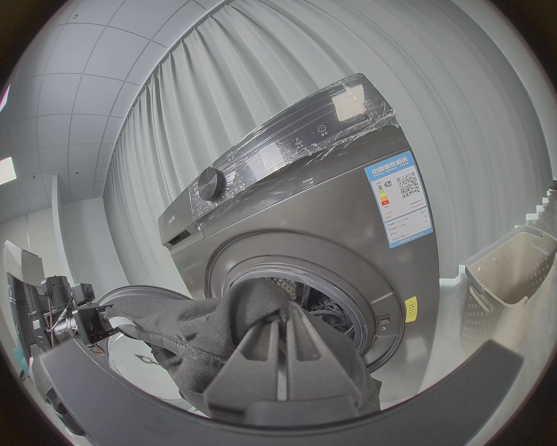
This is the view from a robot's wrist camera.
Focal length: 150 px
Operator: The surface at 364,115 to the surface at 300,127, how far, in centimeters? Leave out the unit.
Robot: 8
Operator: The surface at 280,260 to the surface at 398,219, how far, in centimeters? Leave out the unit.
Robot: 19
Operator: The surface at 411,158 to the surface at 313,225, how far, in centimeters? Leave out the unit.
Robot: 16
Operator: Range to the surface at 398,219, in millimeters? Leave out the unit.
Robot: 163
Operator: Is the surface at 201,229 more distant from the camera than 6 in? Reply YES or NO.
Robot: YES
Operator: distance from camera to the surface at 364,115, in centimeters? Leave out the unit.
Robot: 14
